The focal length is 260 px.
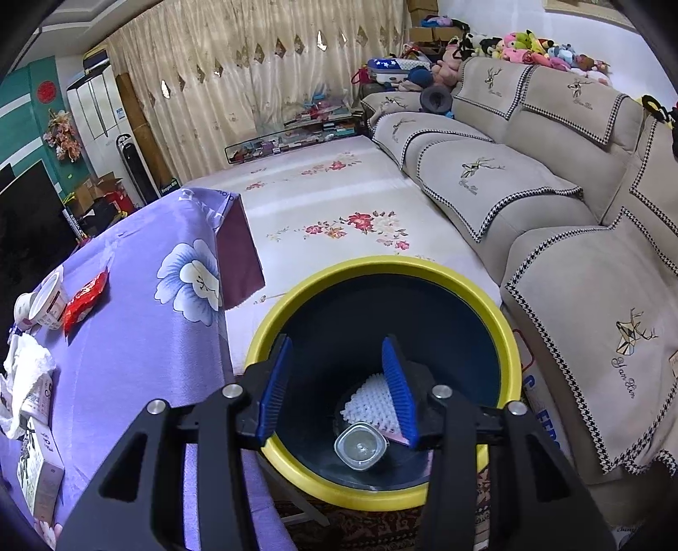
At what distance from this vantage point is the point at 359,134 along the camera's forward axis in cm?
210.7

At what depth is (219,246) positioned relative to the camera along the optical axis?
1.444ft

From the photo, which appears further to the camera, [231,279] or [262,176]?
[262,176]

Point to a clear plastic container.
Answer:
(359, 444)

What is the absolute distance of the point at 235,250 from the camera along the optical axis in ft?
1.601

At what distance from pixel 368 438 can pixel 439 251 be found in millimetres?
831

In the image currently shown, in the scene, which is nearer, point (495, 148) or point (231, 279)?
point (231, 279)

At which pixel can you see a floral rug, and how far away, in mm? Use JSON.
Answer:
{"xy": [339, 203], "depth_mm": 1293}

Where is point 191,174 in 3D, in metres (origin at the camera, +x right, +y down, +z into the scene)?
(-1.597, -1.150, 2.391)

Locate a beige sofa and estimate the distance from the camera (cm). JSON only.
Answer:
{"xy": [550, 220], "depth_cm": 60.2}

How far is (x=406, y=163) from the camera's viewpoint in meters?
1.300

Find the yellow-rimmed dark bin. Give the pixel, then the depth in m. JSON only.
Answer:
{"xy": [504, 326], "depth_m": 0.191}

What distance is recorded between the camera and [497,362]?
0.612 ft

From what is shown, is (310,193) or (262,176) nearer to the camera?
(310,193)

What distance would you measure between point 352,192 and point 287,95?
5.643 feet

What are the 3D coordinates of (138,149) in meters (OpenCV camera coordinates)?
(-1.831, -1.191, 1.662)

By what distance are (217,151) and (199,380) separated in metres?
2.830

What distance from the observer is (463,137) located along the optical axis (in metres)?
1.135

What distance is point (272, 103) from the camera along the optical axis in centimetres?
219.1

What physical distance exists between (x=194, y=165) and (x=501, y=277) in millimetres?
2905

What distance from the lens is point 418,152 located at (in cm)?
113.5

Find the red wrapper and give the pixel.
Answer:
(85, 297)
